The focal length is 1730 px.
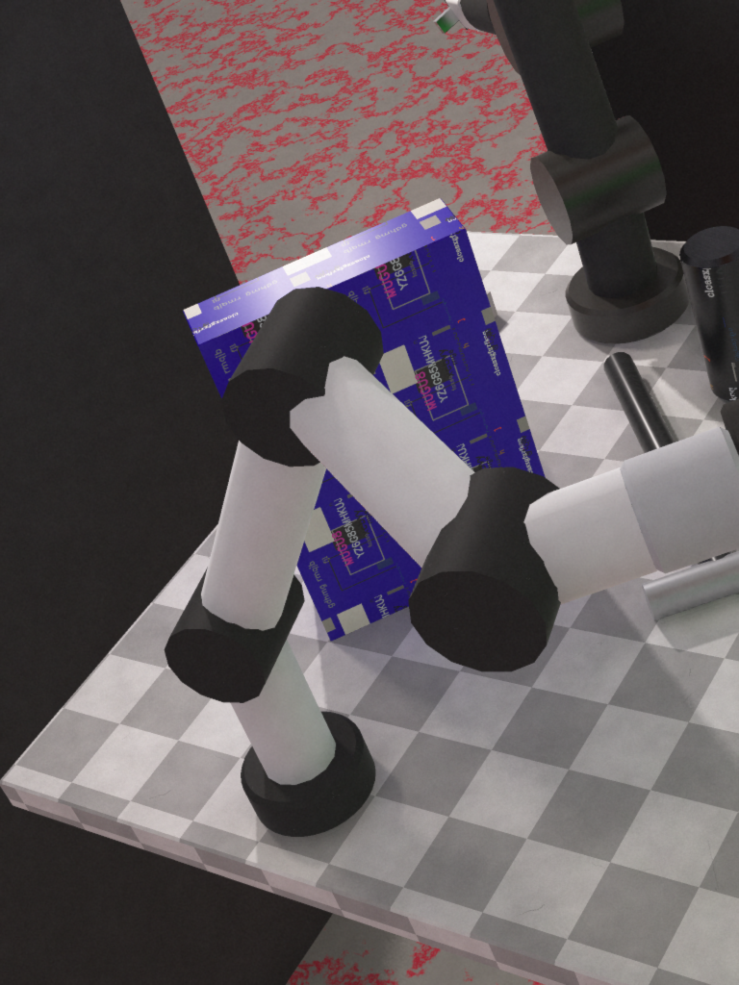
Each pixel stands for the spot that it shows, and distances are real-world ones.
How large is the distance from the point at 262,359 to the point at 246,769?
375 millimetres

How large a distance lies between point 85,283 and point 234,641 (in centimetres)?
81.5

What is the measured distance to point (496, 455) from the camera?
4.068ft

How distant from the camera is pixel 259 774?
115.2 centimetres

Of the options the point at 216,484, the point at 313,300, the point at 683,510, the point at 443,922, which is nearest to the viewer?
the point at 683,510

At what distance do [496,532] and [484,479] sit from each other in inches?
1.54

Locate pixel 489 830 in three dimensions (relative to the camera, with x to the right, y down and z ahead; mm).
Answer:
(76, 215, 1100)

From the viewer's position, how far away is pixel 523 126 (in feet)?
12.507

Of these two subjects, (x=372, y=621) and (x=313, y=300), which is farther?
(x=372, y=621)

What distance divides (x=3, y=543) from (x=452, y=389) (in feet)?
2.227

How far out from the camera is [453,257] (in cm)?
114.5

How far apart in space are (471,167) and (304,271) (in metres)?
2.654

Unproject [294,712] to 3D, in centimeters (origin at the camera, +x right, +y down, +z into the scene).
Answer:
(-4.8, 14.0, 110.3)

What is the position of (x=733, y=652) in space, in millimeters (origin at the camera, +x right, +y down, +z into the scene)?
(243, 107, 1154)

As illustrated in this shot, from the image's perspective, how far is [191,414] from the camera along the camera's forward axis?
191.8cm

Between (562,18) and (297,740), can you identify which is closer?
(297,740)

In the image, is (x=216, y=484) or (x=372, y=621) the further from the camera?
(x=216, y=484)

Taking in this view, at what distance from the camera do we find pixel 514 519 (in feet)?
2.607

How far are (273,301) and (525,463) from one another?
9.16 inches

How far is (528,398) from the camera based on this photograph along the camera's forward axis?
144.8 cm

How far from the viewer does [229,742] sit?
1.238 meters

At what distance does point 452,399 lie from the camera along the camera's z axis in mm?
1204

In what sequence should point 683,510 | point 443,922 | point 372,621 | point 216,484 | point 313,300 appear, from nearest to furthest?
point 683,510
point 313,300
point 443,922
point 372,621
point 216,484
